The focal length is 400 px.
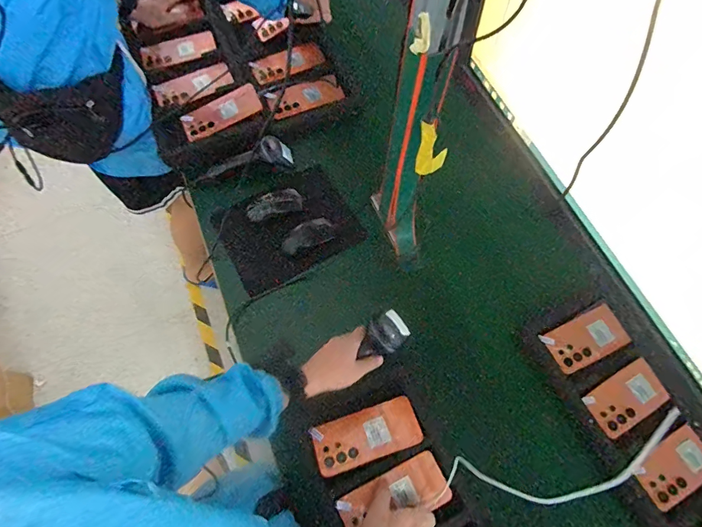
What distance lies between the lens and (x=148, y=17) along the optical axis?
36.75 inches

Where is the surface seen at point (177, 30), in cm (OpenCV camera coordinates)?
(-40.8, -54.8, 93.9)

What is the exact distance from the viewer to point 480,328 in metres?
0.722

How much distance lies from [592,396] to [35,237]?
1.860m

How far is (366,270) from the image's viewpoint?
2.477 feet

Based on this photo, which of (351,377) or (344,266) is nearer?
(351,377)

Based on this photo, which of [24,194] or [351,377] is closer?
[351,377]

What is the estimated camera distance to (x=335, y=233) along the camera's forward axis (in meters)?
0.772

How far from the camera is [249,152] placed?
0.810 meters

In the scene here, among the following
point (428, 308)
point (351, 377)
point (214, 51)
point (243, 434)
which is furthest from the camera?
point (214, 51)

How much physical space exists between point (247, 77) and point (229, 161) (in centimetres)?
22.1

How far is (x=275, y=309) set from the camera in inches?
29.29

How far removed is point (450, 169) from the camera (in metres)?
0.690

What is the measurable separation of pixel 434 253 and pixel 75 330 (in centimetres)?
137.8

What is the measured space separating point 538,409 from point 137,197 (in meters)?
0.987

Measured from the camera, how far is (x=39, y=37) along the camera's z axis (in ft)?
2.073

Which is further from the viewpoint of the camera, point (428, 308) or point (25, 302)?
point (25, 302)

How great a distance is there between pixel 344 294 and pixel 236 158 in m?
0.357

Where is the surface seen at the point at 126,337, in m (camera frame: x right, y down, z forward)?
(-0.812, 0.268, 1.442)

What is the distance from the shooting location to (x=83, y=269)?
5.028 ft

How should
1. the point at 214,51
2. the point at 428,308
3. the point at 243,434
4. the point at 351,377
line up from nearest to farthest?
the point at 243,434 → the point at 351,377 → the point at 428,308 → the point at 214,51

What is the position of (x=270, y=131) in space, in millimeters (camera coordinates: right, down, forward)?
(-164, -271, 819)

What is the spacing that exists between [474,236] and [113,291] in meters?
1.383
